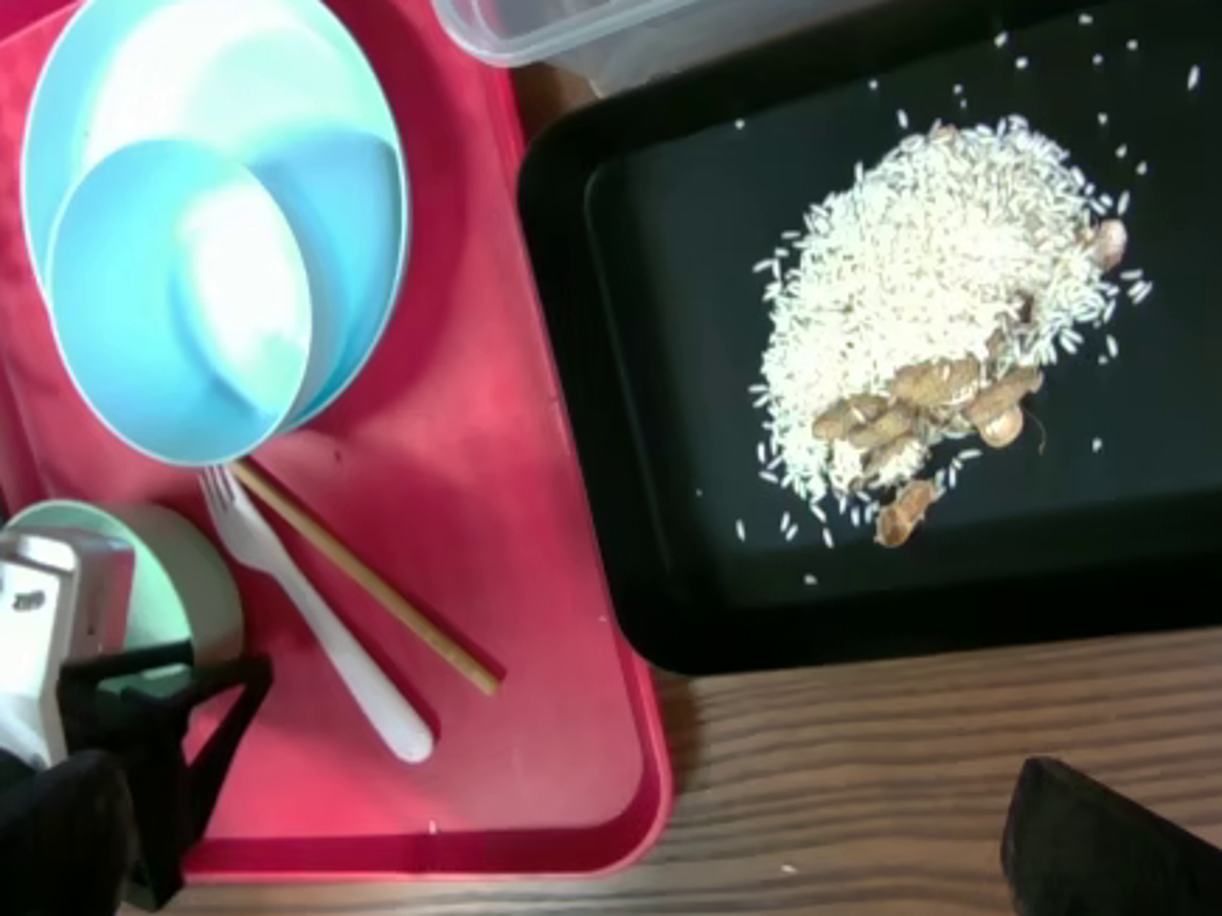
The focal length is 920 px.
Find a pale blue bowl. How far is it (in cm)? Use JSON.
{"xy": [172, 271], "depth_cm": 38.2}
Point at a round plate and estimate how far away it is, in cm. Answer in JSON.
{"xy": [203, 54], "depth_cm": 35.5}
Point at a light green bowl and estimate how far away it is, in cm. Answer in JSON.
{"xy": [186, 594], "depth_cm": 38.0}
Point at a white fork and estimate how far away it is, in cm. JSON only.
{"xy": [254, 546], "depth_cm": 39.5}
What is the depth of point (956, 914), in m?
0.328
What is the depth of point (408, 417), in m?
0.363
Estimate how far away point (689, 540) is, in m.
0.333
